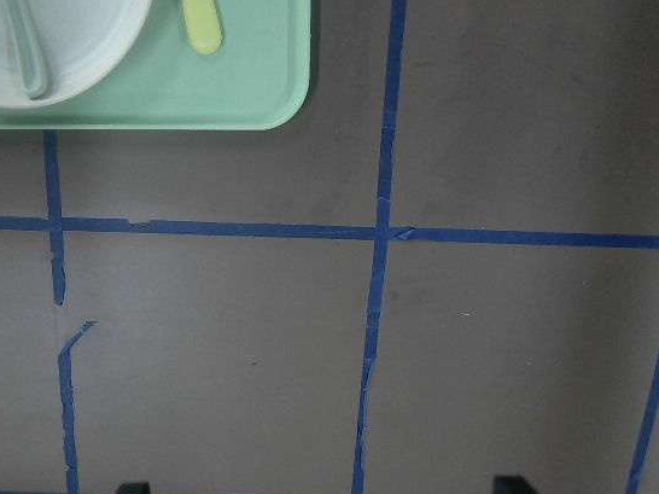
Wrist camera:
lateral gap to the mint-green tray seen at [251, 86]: 3.2 cm to the left
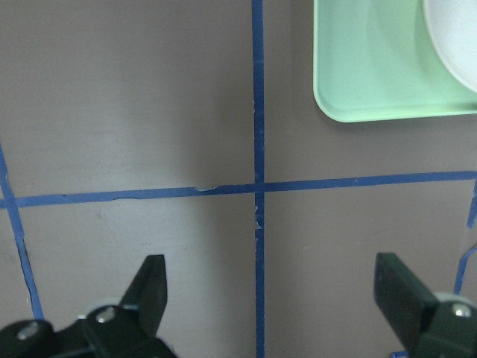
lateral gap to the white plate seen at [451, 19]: 17.2 cm to the right
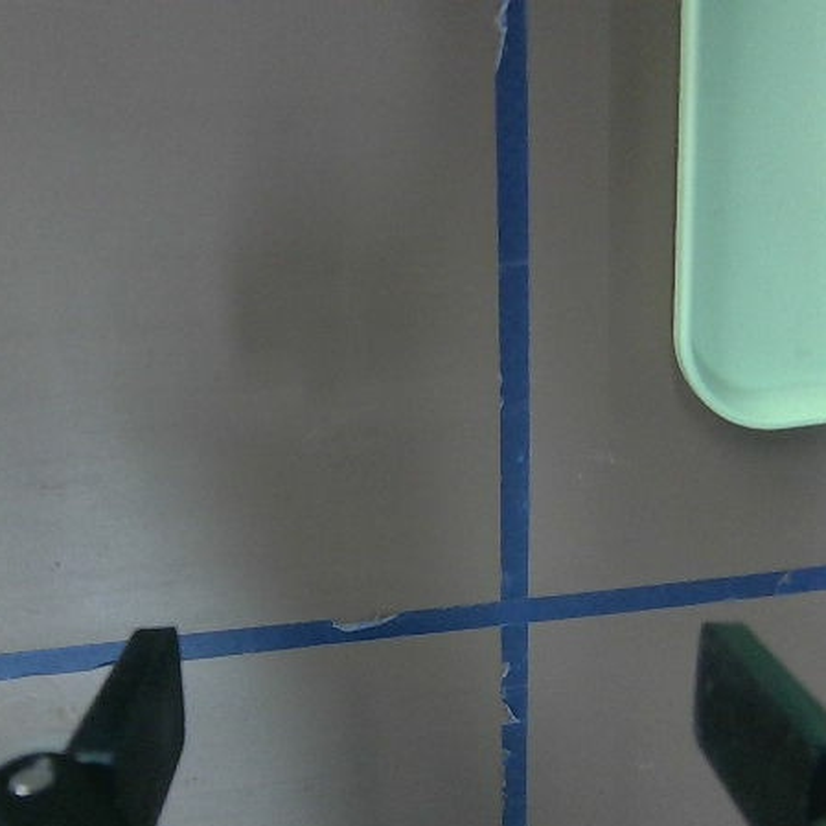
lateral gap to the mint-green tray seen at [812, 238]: 12.3 cm to the right
